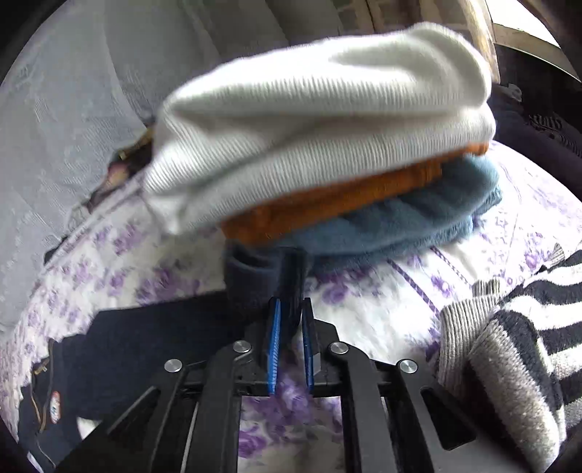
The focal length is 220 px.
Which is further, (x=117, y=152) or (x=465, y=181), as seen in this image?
(x=117, y=152)

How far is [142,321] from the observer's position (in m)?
0.158

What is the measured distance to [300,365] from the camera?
0.107 metres

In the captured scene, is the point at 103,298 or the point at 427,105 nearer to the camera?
the point at 427,105

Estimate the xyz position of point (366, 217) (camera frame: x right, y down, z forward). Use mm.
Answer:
(36, -15, 105)

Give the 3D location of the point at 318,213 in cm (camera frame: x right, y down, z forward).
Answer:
(1.2, -1.6, 10.2)

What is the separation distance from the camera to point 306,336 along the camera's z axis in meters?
0.090

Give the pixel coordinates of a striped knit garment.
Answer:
[527, 328]

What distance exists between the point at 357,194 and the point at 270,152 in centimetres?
4.4

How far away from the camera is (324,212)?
3.98 inches

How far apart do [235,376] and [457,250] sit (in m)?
0.146

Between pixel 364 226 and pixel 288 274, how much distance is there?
0.157ft

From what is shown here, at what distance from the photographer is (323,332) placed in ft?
0.298

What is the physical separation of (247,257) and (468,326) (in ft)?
0.374

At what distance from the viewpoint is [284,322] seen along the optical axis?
4.65 inches

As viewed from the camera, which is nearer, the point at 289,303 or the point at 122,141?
the point at 289,303

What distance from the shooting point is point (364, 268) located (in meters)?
0.137

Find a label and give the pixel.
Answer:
[55, 407]

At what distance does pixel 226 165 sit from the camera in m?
0.072
